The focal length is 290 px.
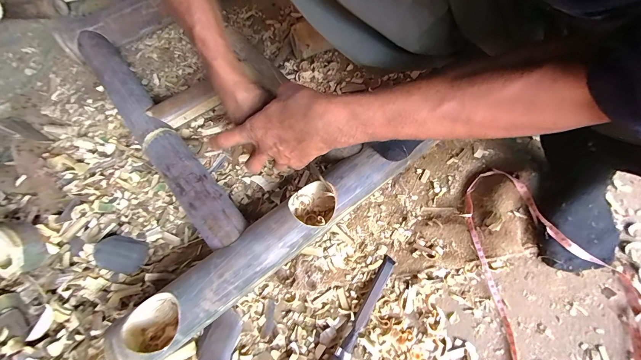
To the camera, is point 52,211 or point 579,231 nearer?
point 579,231

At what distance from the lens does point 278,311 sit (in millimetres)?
407

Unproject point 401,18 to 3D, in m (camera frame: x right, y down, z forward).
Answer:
(0.072, -0.145, 0.264)

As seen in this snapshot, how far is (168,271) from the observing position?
41.5 centimetres

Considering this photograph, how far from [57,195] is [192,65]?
349 millimetres

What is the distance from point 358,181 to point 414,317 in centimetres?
19.8

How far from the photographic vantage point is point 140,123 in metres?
0.48

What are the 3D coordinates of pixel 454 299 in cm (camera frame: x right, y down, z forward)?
(18.3, 16.4, 40.5)

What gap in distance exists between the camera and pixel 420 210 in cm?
46.2

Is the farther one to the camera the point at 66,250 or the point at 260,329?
the point at 66,250

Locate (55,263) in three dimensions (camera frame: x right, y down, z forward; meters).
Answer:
(-0.387, 0.122, 0.430)

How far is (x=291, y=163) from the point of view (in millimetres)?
353

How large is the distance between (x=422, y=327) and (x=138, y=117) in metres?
0.54

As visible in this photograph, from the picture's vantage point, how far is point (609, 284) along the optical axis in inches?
15.75

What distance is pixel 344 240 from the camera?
17.24 inches

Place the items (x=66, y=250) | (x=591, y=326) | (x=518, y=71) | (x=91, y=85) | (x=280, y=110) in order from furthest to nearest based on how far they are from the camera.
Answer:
(x=91, y=85) > (x=66, y=250) > (x=591, y=326) > (x=280, y=110) > (x=518, y=71)

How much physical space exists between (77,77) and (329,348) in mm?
729

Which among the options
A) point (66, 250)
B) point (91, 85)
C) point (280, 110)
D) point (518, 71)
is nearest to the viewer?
point (518, 71)

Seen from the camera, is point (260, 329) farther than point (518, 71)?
Yes

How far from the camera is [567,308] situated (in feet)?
1.28

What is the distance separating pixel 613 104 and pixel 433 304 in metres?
0.30

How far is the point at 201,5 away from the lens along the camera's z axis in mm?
325

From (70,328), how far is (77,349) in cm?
3.5
